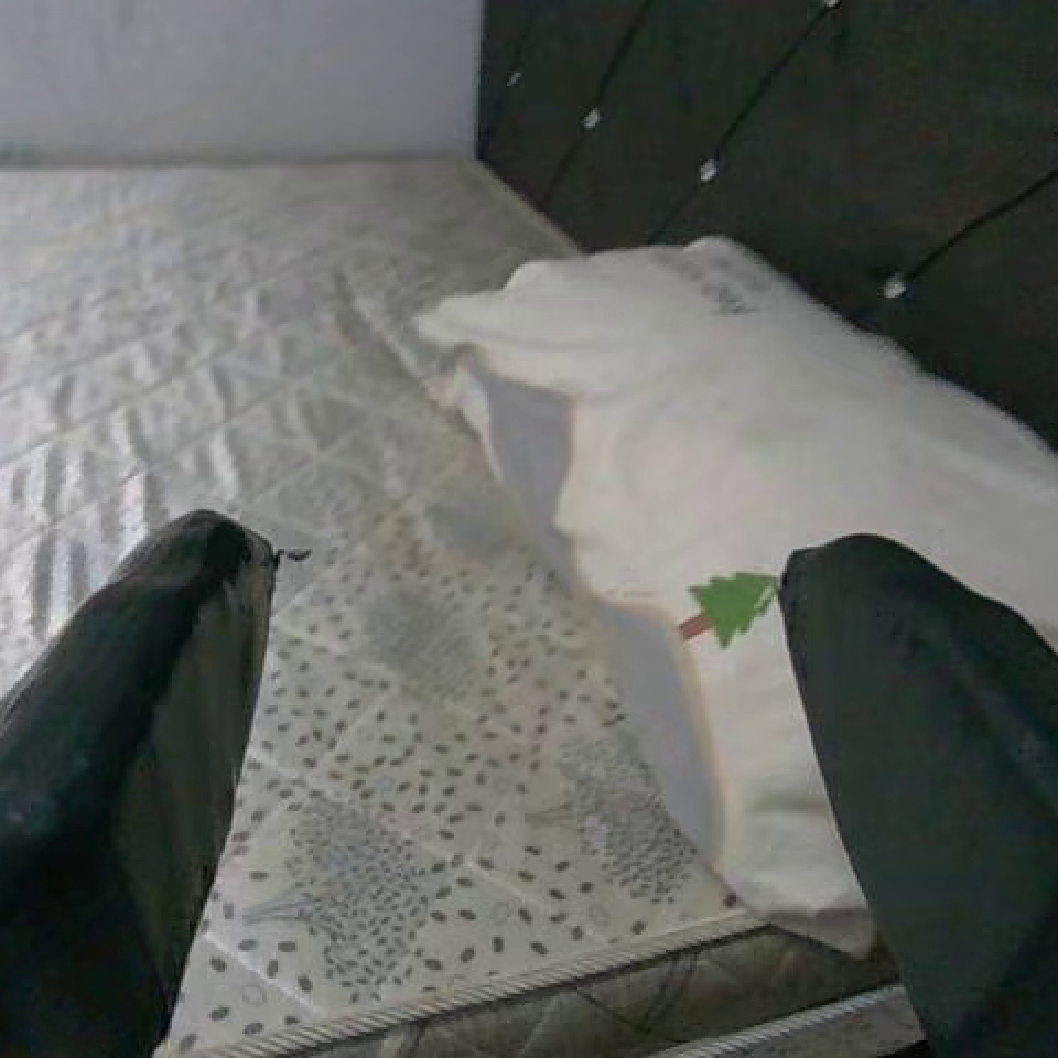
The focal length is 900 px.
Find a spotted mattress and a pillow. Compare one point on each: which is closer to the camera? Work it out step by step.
Spotted mattress: pixel (9, 369), depth ≈ 85.3 cm
Pillow: pixel (741, 428), depth ≈ 54.1 cm
Comparison: 54.1 < 85.3
Closer to the camera: pillow
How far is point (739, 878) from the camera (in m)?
0.443
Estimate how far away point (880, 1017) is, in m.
0.503
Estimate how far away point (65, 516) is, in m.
0.680
